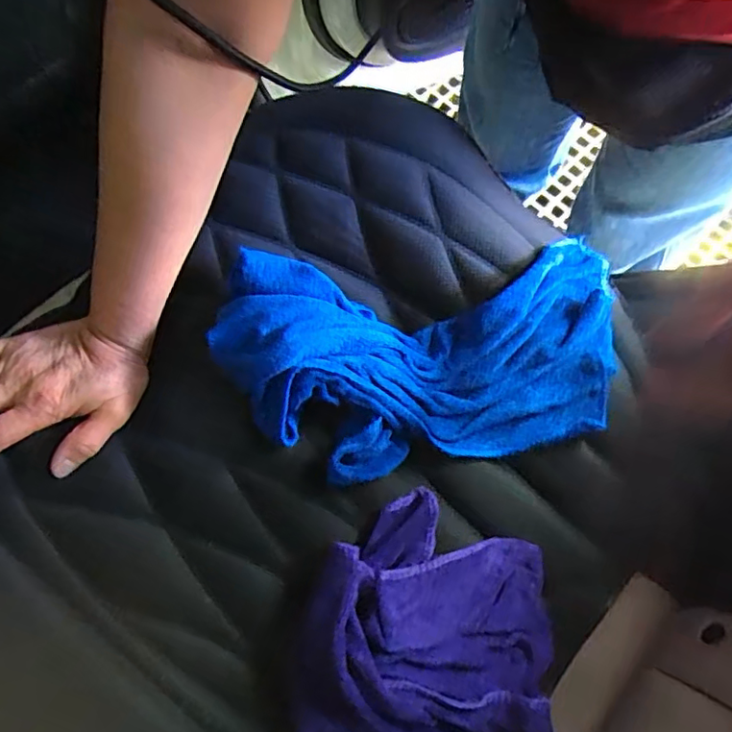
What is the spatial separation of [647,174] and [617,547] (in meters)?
0.406

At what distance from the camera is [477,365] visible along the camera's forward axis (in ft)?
1.485

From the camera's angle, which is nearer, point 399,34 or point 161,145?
point 161,145

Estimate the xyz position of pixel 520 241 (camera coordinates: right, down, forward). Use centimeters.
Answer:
(12.4, -10.2, 48.1)

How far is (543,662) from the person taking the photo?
1.351 feet

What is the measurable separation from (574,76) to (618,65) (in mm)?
37

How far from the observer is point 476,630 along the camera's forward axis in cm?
40.4

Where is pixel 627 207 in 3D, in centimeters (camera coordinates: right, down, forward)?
(30.5, -18.7, 70.2)

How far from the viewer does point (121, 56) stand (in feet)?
0.988

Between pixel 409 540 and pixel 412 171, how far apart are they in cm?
28.7

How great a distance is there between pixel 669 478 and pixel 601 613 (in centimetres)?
12.1

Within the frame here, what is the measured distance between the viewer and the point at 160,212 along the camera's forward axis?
360 mm

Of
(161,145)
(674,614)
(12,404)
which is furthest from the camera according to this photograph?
(674,614)

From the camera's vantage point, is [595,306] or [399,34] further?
[399,34]

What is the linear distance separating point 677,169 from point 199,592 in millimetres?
614

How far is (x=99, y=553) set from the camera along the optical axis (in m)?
0.390

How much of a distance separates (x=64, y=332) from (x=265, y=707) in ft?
0.998

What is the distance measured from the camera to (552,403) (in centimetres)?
46.1

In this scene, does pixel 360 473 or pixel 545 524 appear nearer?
pixel 360 473

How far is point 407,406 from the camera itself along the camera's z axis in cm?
42.7

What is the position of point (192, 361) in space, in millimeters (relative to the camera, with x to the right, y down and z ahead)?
(-138, -3, 437)

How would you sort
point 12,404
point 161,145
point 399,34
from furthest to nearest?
point 399,34, point 12,404, point 161,145

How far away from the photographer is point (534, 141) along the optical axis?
76.6 centimetres
